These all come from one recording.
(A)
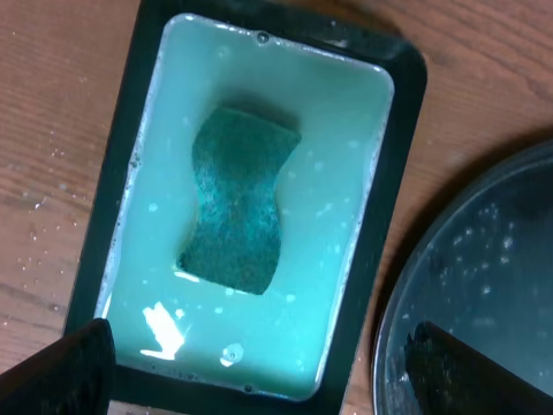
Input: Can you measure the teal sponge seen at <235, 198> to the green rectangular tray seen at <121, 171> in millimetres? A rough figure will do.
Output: 84 mm
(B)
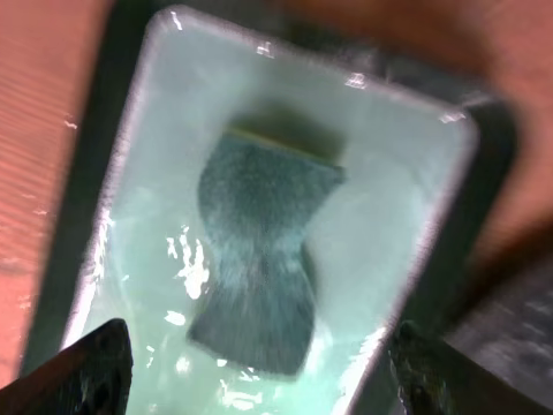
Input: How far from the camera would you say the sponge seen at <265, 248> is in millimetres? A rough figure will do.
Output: 185 mm
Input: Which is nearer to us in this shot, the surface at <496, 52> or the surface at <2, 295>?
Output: the surface at <496, 52>
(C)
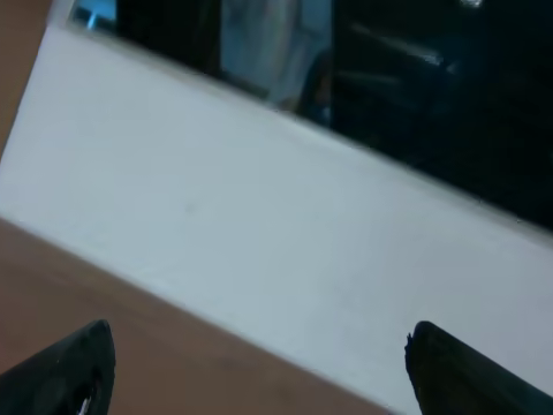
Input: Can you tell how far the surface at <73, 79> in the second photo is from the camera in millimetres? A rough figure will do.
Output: 197 mm
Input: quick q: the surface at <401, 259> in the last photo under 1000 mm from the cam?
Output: yes
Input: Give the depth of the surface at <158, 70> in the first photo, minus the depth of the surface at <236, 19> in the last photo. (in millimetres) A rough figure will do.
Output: -378 mm
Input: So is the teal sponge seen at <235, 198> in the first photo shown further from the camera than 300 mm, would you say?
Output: no
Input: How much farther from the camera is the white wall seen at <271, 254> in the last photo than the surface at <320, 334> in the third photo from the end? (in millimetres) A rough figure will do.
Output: 343 mm
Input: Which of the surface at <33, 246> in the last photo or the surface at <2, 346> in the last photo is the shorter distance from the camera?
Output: the surface at <2, 346> in the last photo
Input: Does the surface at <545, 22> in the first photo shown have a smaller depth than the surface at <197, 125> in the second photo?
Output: no
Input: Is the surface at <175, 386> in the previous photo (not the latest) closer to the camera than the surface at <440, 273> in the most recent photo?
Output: yes
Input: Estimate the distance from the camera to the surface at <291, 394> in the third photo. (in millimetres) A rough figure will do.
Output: 551 mm
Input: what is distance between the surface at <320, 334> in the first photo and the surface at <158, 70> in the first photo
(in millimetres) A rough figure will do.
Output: 224 mm
